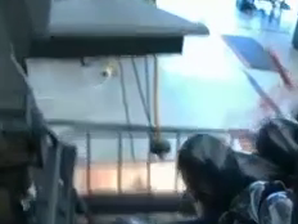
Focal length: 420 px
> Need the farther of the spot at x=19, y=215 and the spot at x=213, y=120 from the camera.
The spot at x=213, y=120
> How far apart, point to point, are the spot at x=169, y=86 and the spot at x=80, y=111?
0.85 metres
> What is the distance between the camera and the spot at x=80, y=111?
2.75 metres
